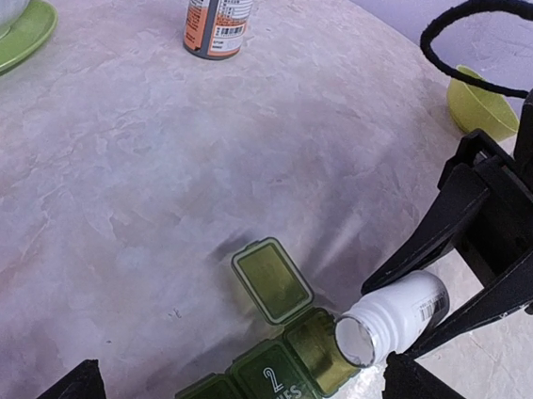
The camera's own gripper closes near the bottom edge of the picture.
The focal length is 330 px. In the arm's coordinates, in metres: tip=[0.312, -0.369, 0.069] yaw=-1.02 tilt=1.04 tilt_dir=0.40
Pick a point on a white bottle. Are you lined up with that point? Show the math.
White bottle: pixel (384, 323)
Where the gripper would land if lowered vertically: (222, 385)
Error right in the picture ≈ 0.060 m
Error up in the picture ≈ 0.019 m
Picture right, in the arm's axes = (cos(yaw), sin(yaw)) = (cos(-1.02), sin(-1.02)) = (0.523, -0.852)
Picture up, in the arm's axes = (-sin(yaw), cos(yaw)) = (0.852, 0.523)
Move = error right * picture right + error up * picture up = 0.060 * (0.523, -0.852) + 0.019 * (0.852, 0.523) = (0.048, -0.041) m
Goal = tip + move = (0.312, -0.369) + (0.048, -0.041) = (0.360, -0.410) m
Length of the move = sqrt(0.048^2 + (-0.041)^2) = 0.063 m
Lined up (within 0.02 m)? 0.063 >= 0.02, so no
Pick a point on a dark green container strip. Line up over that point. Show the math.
Dark green container strip: pixel (273, 383)
Where the gripper would land if lowered vertically: (222, 385)
Error right in the picture ≈ 0.022 m
Error up in the picture ≈ 0.001 m
Picture right, in the arm's axes = (cos(yaw), sin(yaw)) = (cos(-1.02), sin(-1.02)) = (0.523, -0.852)
Picture up, in the arm's axes = (-sin(yaw), cos(yaw)) = (0.852, 0.523)
Move = error right * picture right + error up * picture up = 0.022 * (0.523, -0.852) + 0.001 * (0.852, 0.523) = (0.012, -0.018) m
Goal = tip + move = (0.312, -0.369) + (0.012, -0.018) = (0.324, -0.387) m
Length of the move = sqrt(0.012^2 + (-0.018)^2) = 0.022 m
Already lined up (within 0.02 m)? 0.022 >= 0.02, so no
